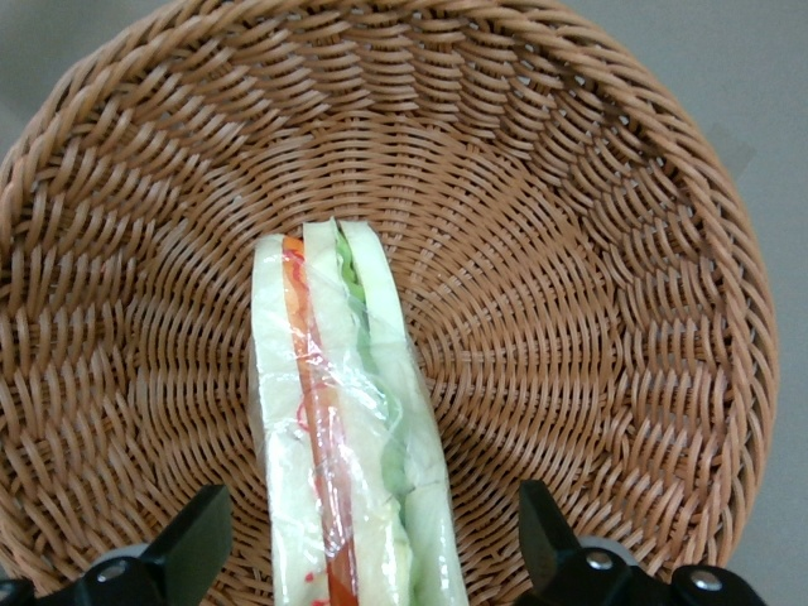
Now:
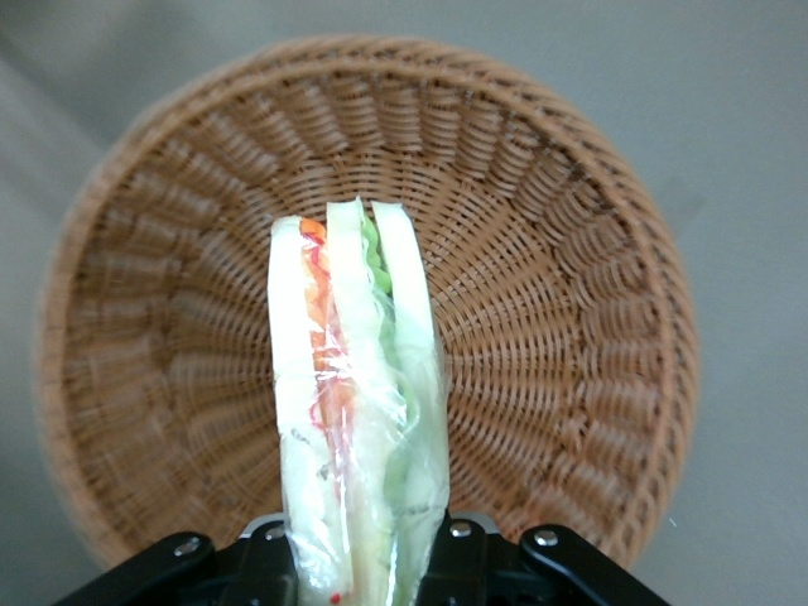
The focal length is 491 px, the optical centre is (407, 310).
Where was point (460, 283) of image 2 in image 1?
[474, 264]
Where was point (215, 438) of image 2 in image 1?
[188, 470]
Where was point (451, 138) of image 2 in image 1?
[453, 89]
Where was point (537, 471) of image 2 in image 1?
[577, 484]
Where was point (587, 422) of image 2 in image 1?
[634, 421]
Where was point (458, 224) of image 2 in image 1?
[468, 193]
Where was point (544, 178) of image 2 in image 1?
[570, 130]
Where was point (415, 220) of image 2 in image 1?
[415, 193]
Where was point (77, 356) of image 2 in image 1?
[4, 382]
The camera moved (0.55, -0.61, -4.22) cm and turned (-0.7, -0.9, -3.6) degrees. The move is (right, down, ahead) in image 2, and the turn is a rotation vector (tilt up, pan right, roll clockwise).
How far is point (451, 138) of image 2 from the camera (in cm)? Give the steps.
Match in image 1: (453, 89)
Lens distortion: small
With the camera's turn undone = (453, 89) rotated by (0.7, 0.9, 3.6) degrees = (475, 85)
Disparity in y = 85 - 138 = -53 px
Pixels from centre = 85 - 310 = -225 px
Depth = (focal length × move down - pixels from centre × move ahead) / disparity = (491 × (-0.61) - (-225) × (-4.22)) / (-53) = (-299.51 - 949.5) / (-53) = -1249.01 / (-53) = 23.6 cm
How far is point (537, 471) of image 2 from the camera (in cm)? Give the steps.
Match in image 1: (577, 484)
Lens distortion: small
With the camera's turn undone = (577, 484) rotated by (0.7, 0.9, 3.6) degrees = (574, 489)
Disparity in x = 574 - 537 = 37 px
Pixels from centre = 574 - 407 = 167 px
Depth = (focal length × move right - pixels from centre × move ahead) / disparity = (491 × 0.55 - 167 × (-4.22)) / 37 = (270.05 - (-704.74)) / 37 = 974.79 / 37 = 26.3 cm
